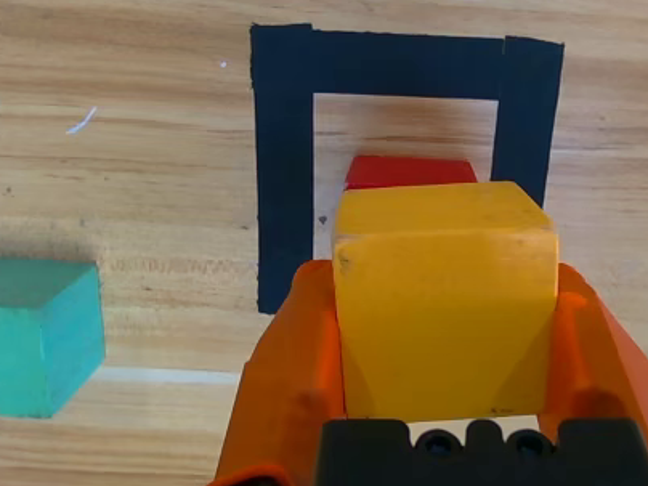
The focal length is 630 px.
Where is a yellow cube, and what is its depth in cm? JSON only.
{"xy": [446, 270], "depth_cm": 11.4}
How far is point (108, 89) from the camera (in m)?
0.21
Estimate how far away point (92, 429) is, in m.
0.26
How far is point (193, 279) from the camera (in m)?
0.23
